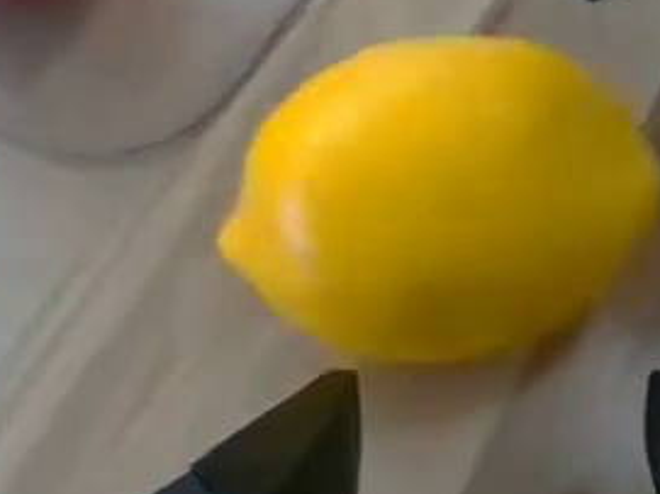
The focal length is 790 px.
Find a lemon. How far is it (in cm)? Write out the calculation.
Pixel: (444, 210)
Edge pixels: (308, 332), (575, 65)
Size in pixels = √((575 - 308)² + (332 - 65)²) = 378 px
Real size ≈ 5.9 cm
Distance from the camera = focal length · real size / size in pixels = 790 · 5.9 / 378 = 12.3 cm
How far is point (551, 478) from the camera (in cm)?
13.5
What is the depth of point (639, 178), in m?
0.12
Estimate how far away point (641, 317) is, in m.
0.15
